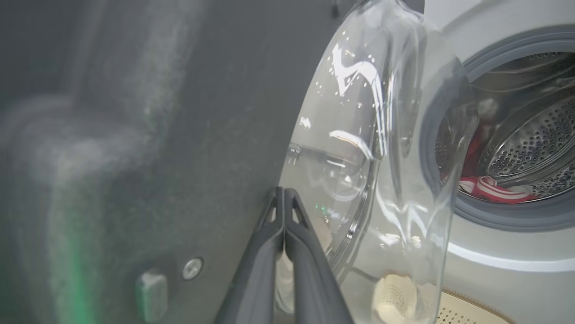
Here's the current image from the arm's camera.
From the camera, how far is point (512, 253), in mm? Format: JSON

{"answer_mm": 398}

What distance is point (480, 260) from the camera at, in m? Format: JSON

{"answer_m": 0.419}

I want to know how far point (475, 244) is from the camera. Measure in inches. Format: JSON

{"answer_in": 16.8}

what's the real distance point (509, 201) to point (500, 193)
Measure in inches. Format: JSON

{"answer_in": 0.8}

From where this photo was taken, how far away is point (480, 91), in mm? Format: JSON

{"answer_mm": 579}

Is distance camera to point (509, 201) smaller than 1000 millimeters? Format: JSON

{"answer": true}

